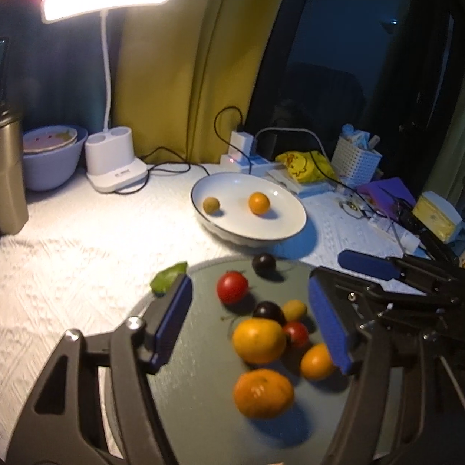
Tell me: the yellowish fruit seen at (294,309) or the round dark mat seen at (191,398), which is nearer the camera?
round dark mat
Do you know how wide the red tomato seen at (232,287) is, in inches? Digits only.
1.3
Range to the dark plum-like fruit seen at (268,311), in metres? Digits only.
0.197
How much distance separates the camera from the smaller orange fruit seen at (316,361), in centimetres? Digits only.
15.7
